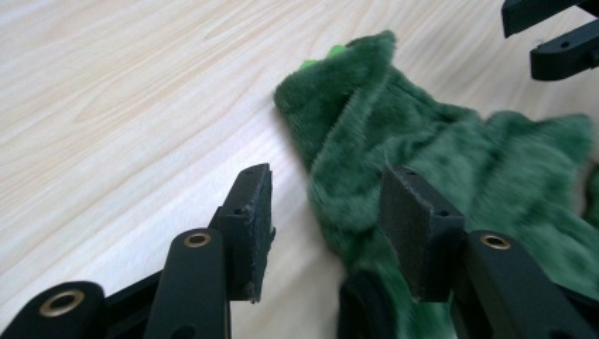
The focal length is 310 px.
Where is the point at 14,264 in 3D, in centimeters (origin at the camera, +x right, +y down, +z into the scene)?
(-13.3, 4.4, 14.3)

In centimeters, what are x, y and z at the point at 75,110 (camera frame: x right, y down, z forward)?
(-13.3, -3.5, 18.1)

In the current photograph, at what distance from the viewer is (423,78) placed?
0.23 meters

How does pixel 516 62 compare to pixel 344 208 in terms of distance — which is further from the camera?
pixel 516 62

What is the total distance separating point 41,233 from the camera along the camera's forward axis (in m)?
0.15

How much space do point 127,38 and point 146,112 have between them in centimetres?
6.4

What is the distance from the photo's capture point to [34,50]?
195 mm

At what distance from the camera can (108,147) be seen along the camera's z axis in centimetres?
17.4

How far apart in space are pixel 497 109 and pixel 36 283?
304mm

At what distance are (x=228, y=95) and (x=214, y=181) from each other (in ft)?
0.20

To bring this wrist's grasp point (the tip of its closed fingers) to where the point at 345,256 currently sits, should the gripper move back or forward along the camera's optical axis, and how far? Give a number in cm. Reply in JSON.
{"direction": "forward", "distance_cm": 4.7}

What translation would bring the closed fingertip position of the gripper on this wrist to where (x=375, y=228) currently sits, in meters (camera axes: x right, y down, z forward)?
(0.029, 0.022, 0.044)

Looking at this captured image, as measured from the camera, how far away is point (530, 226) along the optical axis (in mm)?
165

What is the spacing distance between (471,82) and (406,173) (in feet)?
0.63

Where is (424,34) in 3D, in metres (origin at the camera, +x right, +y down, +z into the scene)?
(0.105, -0.114, 0.257)

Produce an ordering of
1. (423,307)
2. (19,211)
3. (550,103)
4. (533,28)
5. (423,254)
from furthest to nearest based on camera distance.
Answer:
1. (533,28)
2. (550,103)
3. (19,211)
4. (423,307)
5. (423,254)

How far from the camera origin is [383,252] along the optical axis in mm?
145

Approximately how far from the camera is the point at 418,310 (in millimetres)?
133

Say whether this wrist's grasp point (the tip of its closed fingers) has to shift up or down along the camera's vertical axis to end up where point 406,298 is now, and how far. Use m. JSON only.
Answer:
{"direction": "down", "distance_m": 0.049}

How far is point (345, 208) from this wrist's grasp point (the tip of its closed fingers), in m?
0.05

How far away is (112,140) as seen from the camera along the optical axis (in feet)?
0.58

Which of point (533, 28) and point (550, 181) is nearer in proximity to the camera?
point (550, 181)

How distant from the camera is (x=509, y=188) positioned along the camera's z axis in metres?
0.17

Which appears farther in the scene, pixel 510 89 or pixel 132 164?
pixel 510 89

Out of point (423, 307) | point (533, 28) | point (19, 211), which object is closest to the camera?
point (423, 307)

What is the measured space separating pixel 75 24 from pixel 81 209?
13.7 centimetres

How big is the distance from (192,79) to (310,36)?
0.315ft
